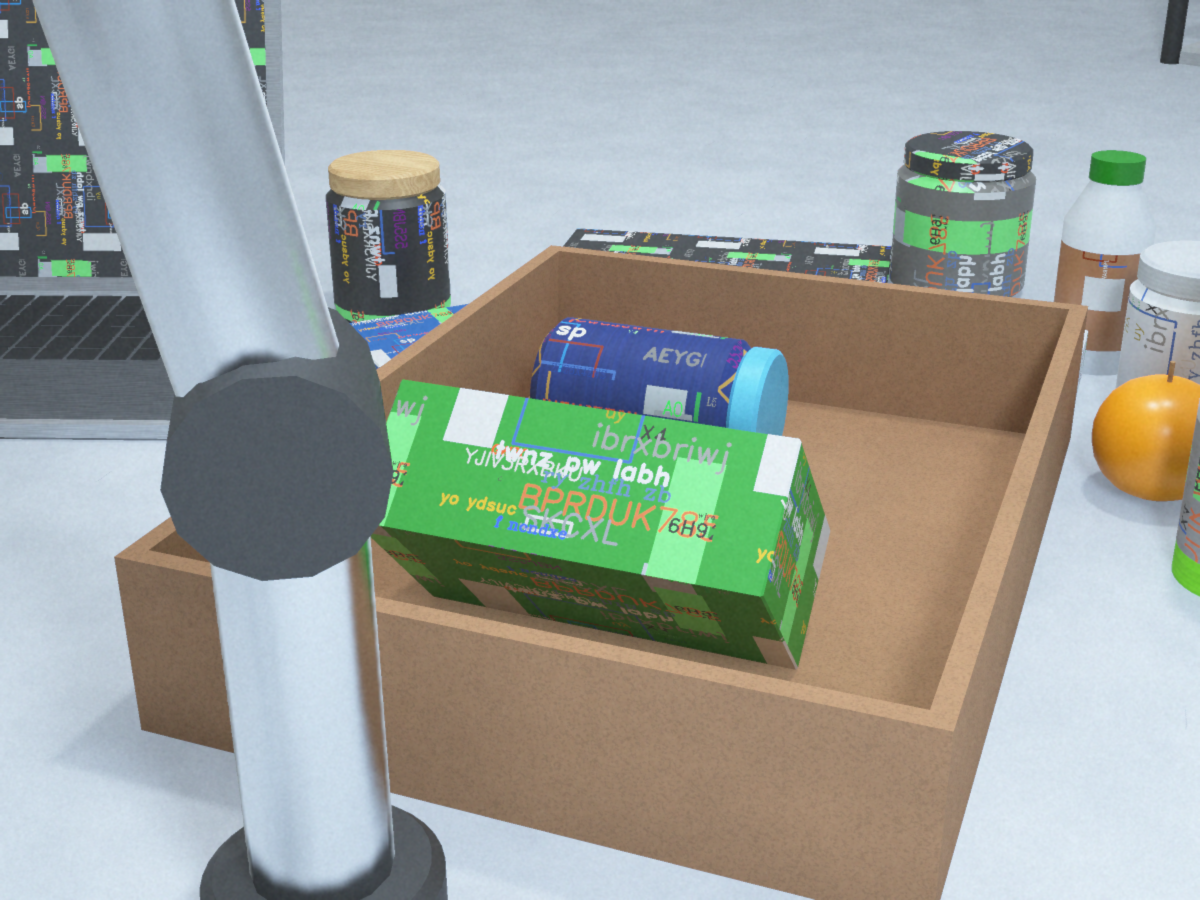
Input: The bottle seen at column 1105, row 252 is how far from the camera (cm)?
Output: Approximately 87.4 centimetres
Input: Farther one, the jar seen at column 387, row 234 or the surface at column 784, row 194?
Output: The surface at column 784, row 194
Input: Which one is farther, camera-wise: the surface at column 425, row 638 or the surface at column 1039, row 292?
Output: The surface at column 1039, row 292
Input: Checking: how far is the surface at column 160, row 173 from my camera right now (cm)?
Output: Approximately 35.1 centimetres
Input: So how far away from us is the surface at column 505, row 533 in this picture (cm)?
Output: Approximately 57.3 centimetres
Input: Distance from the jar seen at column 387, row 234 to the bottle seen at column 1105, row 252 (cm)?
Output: Approximately 42.4 centimetres
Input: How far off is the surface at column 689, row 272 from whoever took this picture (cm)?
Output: Approximately 85.8 centimetres
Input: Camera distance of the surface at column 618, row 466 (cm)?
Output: Approximately 57.2 centimetres
